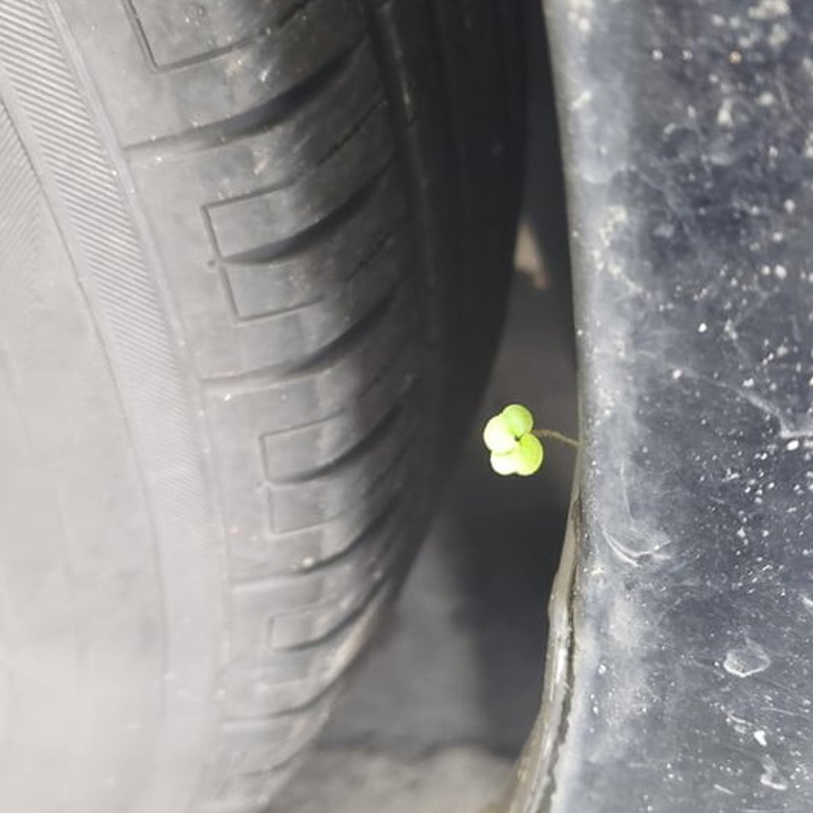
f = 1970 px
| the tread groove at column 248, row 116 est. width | 0.5 cm |
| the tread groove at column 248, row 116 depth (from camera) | 35.2 cm |
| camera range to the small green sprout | 35.7 cm |
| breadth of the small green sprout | 1.2 cm |
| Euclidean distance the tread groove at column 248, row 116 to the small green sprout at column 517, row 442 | 7.6 cm |
